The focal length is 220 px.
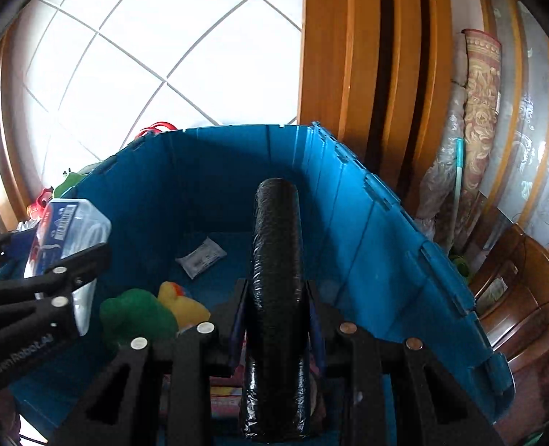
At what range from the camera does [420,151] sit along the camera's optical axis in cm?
59.8

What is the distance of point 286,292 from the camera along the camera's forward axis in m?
0.103

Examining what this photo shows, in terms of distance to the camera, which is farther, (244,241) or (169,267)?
(244,241)

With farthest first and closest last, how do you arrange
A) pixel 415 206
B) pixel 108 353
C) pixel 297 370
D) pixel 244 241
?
pixel 415 206, pixel 244 241, pixel 108 353, pixel 297 370

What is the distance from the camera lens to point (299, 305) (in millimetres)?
100

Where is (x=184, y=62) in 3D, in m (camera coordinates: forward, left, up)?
(0.536, 0.288, 0.519)

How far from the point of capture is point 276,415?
0.063 m

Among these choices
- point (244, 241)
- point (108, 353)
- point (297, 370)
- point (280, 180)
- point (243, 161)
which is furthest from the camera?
point (244, 241)

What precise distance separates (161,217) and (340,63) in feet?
2.020

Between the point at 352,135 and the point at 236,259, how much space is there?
463 millimetres

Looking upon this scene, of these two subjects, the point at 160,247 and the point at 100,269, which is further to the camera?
the point at 160,247

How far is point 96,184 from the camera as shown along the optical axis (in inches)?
9.99

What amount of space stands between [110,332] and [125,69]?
80.6 centimetres

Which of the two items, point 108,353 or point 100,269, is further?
point 108,353

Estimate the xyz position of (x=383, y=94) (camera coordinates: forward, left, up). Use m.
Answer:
(0.519, -0.319, 0.378)

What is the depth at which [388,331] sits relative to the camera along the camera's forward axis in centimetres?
16.0

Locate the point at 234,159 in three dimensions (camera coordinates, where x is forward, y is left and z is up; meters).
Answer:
(0.515, 0.095, 0.152)

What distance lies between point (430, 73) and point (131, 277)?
940 millimetres

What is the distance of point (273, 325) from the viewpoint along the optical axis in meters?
0.090

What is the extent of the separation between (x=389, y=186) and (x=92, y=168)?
1093mm

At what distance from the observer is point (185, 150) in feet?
1.617

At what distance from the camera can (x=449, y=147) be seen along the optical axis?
0.582 meters

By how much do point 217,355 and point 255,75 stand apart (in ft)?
2.400
